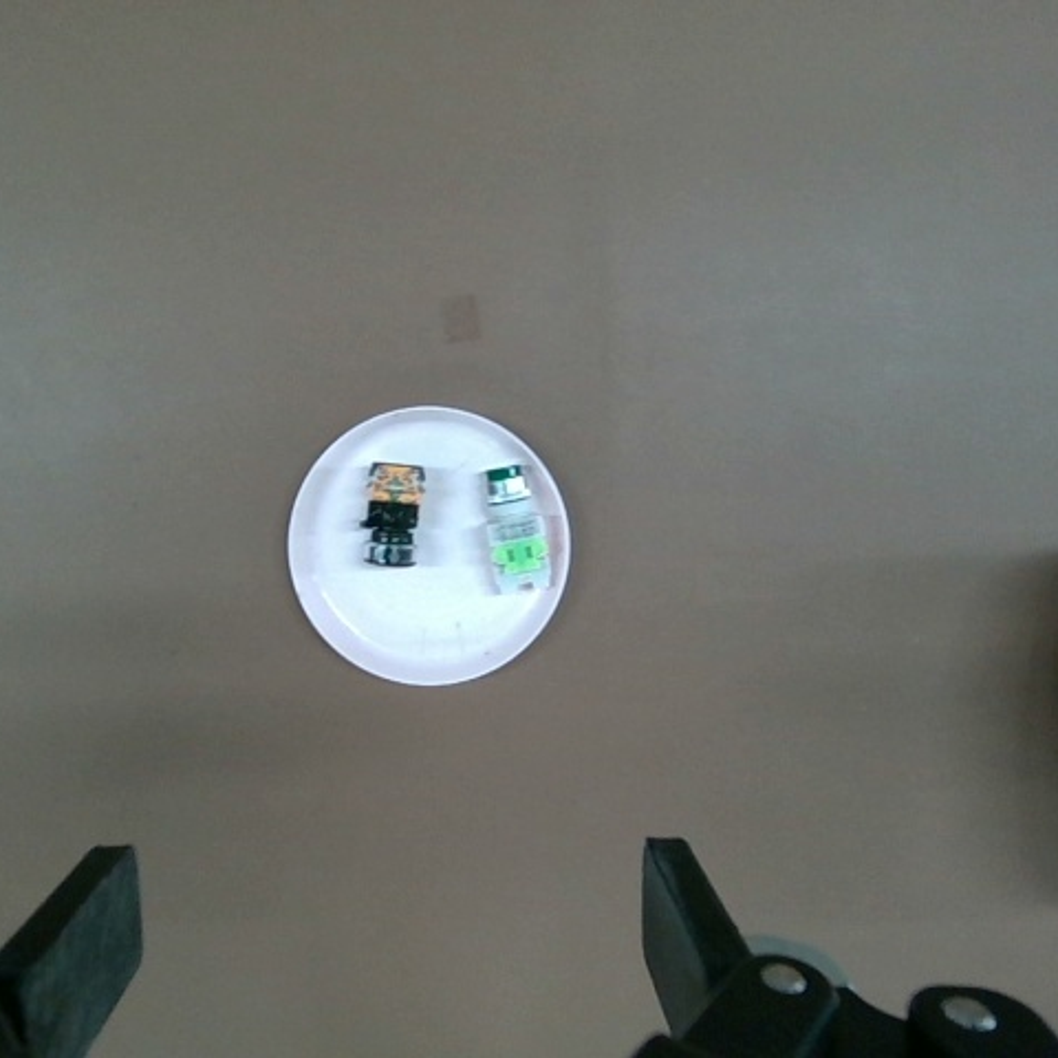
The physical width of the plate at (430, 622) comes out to 18.5cm.
